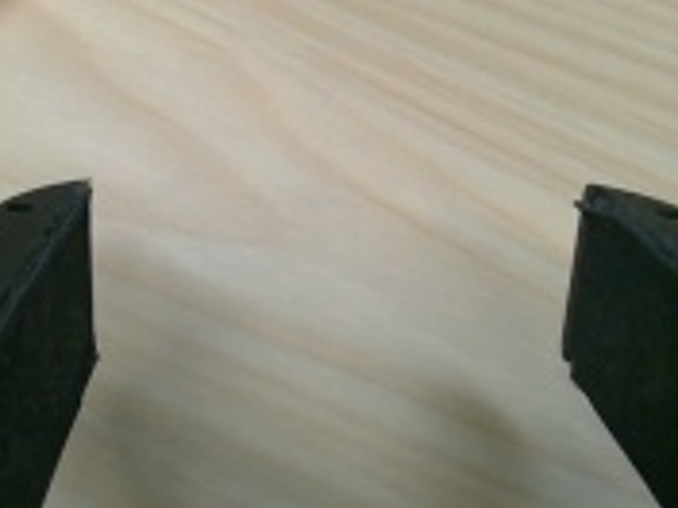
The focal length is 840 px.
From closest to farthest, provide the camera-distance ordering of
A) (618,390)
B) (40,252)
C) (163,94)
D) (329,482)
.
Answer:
(40,252)
(618,390)
(329,482)
(163,94)

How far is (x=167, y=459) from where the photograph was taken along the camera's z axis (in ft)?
0.36

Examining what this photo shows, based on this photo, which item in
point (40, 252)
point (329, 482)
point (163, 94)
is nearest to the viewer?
point (40, 252)

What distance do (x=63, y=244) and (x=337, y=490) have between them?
0.187 ft

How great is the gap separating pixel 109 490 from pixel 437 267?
5.7cm

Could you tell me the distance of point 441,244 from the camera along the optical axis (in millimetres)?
132

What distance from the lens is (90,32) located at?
14.0 centimetres

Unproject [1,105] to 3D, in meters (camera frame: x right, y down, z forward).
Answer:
(-0.055, -0.024, 0.130)

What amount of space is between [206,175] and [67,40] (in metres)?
0.04

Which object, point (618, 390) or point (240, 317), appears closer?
point (618, 390)

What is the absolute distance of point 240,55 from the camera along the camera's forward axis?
143 mm

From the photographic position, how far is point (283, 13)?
0.488 feet

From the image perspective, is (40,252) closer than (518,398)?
Yes

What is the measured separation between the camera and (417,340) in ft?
0.41

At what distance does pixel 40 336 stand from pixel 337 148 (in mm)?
79

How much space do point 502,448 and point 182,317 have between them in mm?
47

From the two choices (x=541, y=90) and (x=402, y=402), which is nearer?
(x=402, y=402)

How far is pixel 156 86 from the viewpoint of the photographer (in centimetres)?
13.7

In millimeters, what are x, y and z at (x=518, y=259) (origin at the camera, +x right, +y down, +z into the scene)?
(27, 1, 133)

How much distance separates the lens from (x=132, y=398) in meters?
0.11

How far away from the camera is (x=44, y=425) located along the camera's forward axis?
0.07 meters

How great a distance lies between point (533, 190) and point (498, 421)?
40mm

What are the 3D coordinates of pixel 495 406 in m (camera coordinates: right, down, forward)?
(0.021, 0.021, 0.121)
